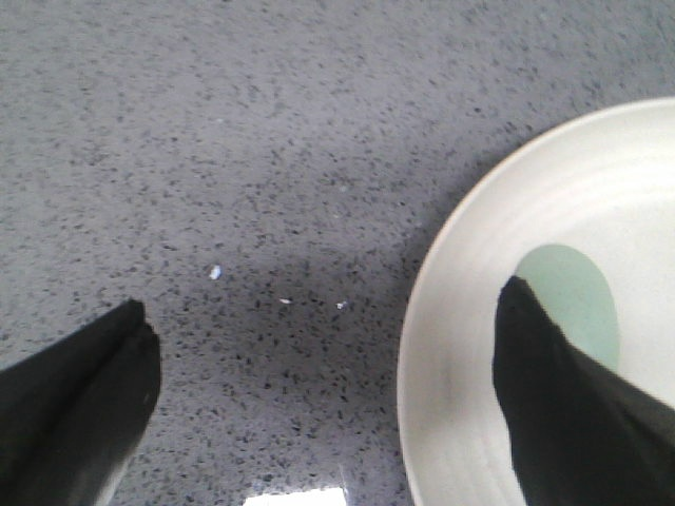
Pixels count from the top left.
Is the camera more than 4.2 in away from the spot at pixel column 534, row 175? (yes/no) yes
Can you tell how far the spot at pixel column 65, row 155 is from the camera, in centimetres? Depth: 25.7 cm.
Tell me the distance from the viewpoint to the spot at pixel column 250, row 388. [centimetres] Maybe 22.1 cm.
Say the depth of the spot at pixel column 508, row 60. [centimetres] Around 25.3 cm.
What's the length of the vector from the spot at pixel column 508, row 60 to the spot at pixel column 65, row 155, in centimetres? Straight line: 22.2 cm.
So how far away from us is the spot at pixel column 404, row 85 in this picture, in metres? 0.253 m from the camera.
